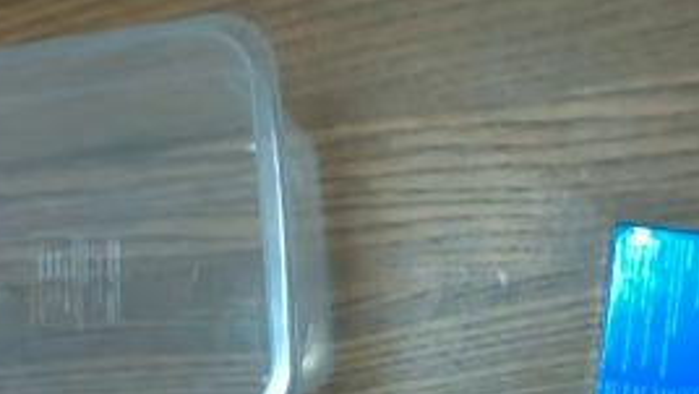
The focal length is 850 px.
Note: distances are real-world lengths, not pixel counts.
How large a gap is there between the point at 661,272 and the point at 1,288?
0.279 metres

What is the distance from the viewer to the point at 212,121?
375 mm

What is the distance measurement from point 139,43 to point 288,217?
3.01 inches

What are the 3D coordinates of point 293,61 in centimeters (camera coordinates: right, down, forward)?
(-2.4, -5.9, 37.3)

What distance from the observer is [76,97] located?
329mm

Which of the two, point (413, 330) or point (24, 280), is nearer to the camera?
point (413, 330)

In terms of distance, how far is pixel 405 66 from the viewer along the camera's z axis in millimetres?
362

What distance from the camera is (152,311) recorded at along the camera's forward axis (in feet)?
1.198

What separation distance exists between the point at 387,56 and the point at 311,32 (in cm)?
3.6

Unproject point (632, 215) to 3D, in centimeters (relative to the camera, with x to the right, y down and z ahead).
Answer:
(11.3, 0.7, 32.9)

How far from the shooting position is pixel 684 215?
324mm

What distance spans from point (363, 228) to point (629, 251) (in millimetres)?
109

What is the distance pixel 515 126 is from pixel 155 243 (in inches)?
6.35

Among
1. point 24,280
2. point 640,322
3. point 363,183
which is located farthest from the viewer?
point 24,280

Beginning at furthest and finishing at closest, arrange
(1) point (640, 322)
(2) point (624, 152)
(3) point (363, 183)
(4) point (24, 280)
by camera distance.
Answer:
(4) point (24, 280) → (3) point (363, 183) → (2) point (624, 152) → (1) point (640, 322)

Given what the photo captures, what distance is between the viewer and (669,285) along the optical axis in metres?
0.294

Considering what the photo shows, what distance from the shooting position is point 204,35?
0.272 meters

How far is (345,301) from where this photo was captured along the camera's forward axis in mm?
348

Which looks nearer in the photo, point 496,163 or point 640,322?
point 640,322

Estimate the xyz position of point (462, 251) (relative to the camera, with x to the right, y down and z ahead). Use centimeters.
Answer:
(4.7, 2.2, 34.1)

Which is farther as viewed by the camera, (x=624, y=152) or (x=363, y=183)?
(x=363, y=183)

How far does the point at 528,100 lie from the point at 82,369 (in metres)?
0.220

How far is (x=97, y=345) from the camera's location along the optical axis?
1.206 ft
